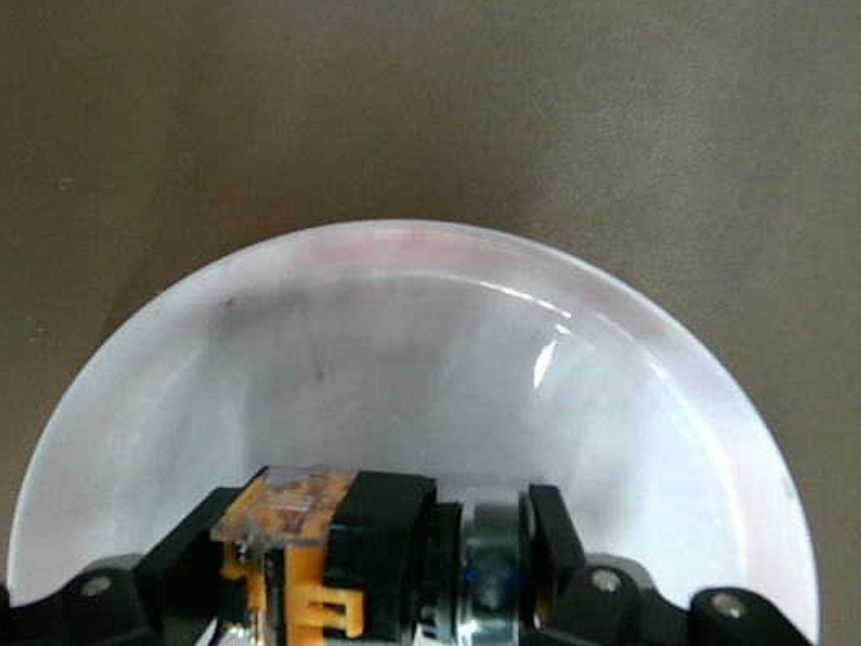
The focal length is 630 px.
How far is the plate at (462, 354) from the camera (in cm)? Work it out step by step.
Physical size ≈ 16.5 cm
Edges: (58, 403), (772, 438)
Size in the image = √((772 - 58)² + (438 - 403)²) = 715 px
Depth = focal length × physical size / size in the image = 630 × 16.5 / 715 = 14.5 cm
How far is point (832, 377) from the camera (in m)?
0.153
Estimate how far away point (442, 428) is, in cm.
15.7
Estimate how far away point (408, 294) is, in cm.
15.3
